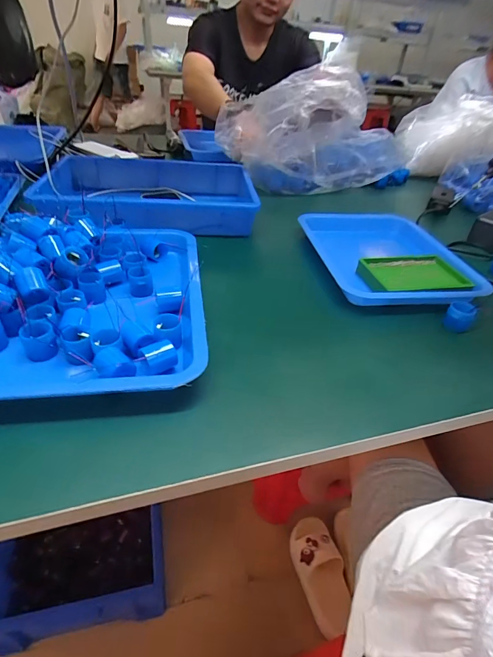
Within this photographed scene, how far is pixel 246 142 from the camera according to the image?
0.95 meters

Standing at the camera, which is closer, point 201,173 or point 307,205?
point 201,173

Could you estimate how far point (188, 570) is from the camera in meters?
0.89

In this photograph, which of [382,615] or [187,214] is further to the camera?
[187,214]

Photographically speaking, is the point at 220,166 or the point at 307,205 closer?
the point at 220,166

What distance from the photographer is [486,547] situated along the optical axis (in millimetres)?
237

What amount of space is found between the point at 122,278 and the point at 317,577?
0.83 m

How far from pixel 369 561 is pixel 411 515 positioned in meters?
0.07

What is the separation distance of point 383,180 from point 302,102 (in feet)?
0.98

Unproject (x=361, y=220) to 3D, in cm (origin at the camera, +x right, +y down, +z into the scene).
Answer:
(22.4, -21.0, 71.0)

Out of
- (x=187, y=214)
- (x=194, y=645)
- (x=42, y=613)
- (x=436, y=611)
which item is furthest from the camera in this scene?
(x=194, y=645)

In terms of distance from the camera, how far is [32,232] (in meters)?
0.46

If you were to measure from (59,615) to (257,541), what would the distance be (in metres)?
0.45

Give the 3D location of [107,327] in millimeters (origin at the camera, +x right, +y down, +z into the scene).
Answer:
(-144, -1, 378)

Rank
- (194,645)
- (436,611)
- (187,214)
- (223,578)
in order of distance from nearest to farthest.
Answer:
(436,611) < (187,214) < (194,645) < (223,578)

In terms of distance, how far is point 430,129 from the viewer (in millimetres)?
1122

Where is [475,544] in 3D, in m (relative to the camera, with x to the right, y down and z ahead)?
(0.157, 0.148, 0.250)

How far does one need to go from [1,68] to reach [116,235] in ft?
3.85

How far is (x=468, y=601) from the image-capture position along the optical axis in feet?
0.72

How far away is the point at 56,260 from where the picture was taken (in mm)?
436

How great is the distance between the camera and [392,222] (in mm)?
715

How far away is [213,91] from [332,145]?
1.276ft

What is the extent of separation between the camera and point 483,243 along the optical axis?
26.92 inches
